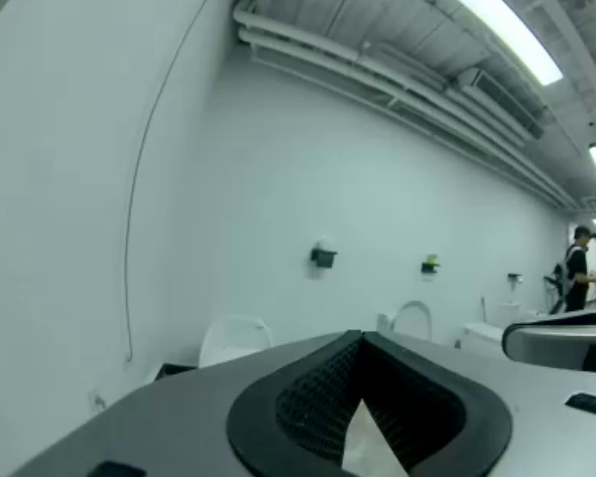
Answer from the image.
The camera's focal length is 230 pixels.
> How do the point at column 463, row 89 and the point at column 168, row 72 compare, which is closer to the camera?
The point at column 168, row 72 is closer.
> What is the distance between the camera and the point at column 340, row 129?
1.85 m.
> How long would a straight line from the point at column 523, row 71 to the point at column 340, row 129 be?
The distance is about 1.66 m.
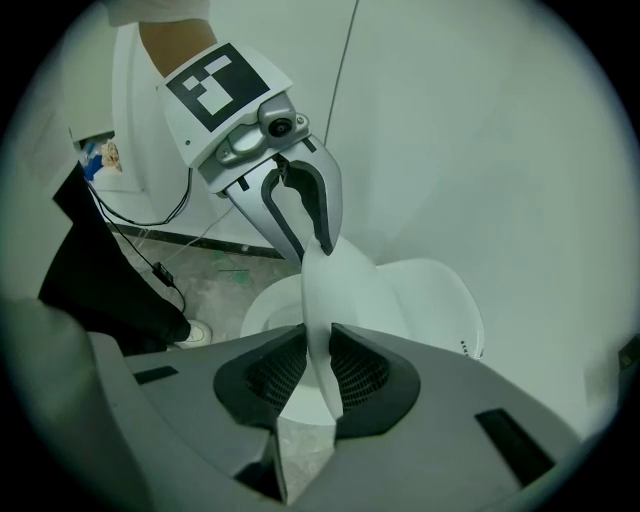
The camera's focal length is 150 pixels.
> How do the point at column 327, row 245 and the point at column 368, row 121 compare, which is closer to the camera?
The point at column 327, row 245 is closer.
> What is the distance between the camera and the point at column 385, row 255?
0.99 m.
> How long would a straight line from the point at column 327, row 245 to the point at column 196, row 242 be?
The distance is about 0.88 m.
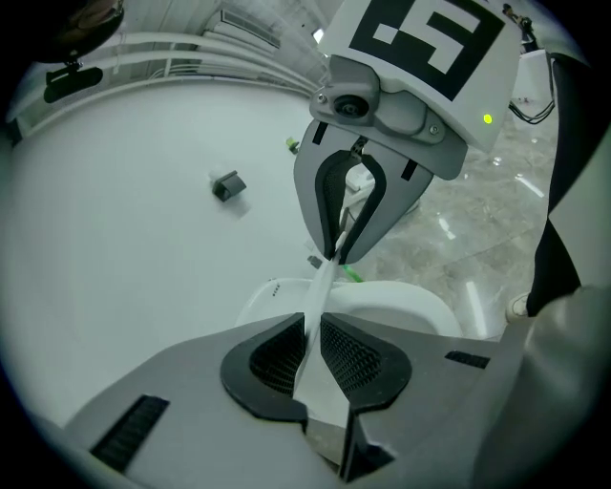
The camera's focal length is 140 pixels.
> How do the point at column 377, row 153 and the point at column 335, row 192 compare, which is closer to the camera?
The point at column 377, row 153 is closer.
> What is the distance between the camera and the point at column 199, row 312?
0.53 m.
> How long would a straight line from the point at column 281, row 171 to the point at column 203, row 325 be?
The distance is about 1.30 m.
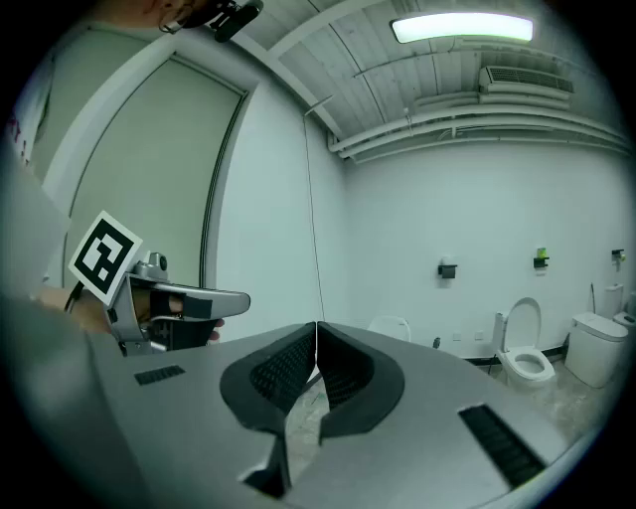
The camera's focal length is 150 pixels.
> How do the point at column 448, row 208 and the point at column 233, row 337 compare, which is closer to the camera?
The point at column 233, row 337 is closer.
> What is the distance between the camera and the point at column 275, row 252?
0.93 m.
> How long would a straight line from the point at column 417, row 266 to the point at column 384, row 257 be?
The distance is about 0.39 m.
